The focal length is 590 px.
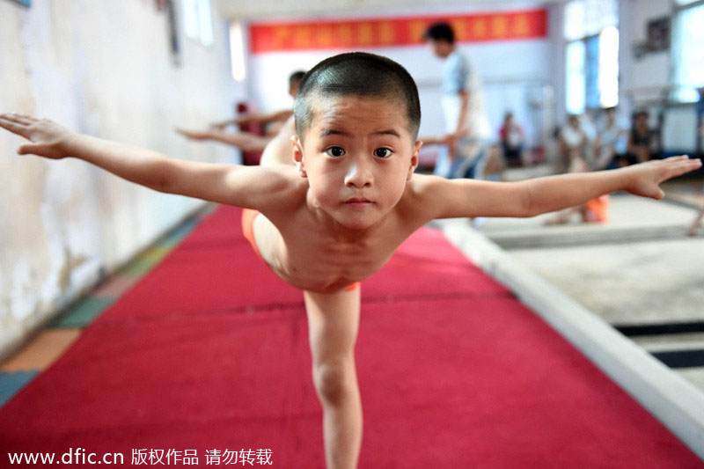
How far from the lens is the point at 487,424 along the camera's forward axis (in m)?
1.70

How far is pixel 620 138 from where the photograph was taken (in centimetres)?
866

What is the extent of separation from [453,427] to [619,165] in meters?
6.99

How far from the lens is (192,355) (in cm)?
226

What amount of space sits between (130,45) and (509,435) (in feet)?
13.2

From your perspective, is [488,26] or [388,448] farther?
[488,26]

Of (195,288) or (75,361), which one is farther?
(195,288)

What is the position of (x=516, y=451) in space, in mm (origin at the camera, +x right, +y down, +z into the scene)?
(437, 579, 1564)

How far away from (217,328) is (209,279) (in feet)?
2.74

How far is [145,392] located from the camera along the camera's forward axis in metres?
1.96

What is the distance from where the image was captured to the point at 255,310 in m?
2.74

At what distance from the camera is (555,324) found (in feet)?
8.03

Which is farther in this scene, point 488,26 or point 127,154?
point 488,26

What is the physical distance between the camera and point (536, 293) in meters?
2.67

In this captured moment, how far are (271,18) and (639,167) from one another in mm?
9601

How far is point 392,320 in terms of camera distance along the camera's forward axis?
8.49ft

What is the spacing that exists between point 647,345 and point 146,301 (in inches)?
91.2

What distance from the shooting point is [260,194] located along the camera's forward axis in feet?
3.94

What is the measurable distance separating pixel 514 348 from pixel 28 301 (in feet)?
6.82

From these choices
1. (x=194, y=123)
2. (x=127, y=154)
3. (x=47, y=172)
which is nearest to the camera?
(x=127, y=154)

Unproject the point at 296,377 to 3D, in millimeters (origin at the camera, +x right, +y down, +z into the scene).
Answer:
(-193, 493, 2033)

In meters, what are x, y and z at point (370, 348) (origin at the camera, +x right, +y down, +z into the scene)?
(0.07, 0.44, 2.29)

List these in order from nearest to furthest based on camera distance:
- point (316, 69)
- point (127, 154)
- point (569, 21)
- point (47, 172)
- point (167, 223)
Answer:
point (316, 69)
point (127, 154)
point (47, 172)
point (167, 223)
point (569, 21)
